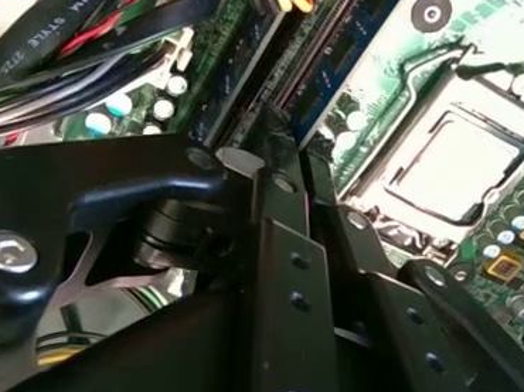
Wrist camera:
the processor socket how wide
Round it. 2 inches
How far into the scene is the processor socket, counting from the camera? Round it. 7 inches
